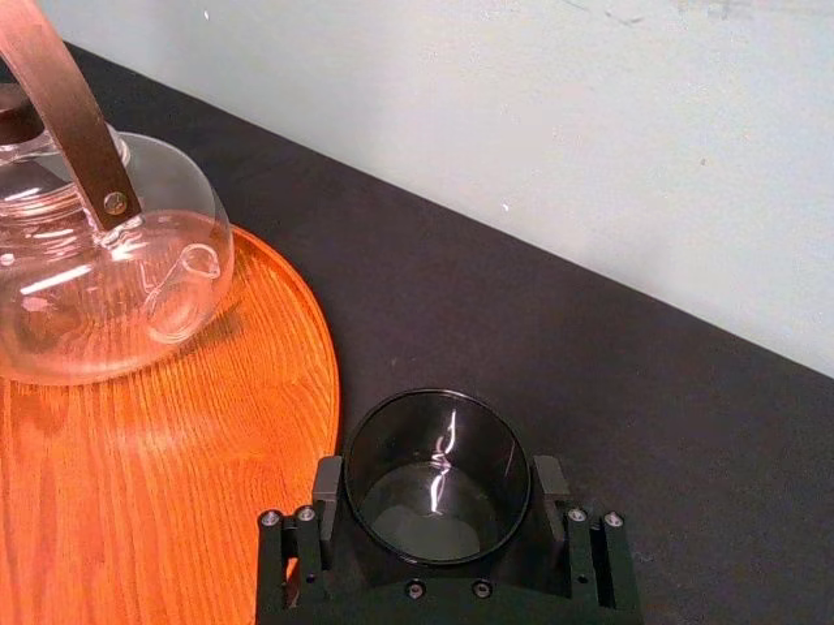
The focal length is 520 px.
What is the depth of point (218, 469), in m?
0.230
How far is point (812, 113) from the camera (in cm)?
22.6
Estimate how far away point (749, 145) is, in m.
0.247
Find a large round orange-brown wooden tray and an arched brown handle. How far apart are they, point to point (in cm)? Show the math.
Large round orange-brown wooden tray: at (140, 475), depth ≈ 22.7 cm
Arched brown handle: at (33, 51), depth ≈ 16.5 cm
Offset in the image plane ≈ 15.7 cm
Depth offset = 22.7 - 16.5 = 6.2 cm
Total distance = √(offset in the image plane² + depth offset²) = √(15.7² + 6.2²) = 16.9 cm
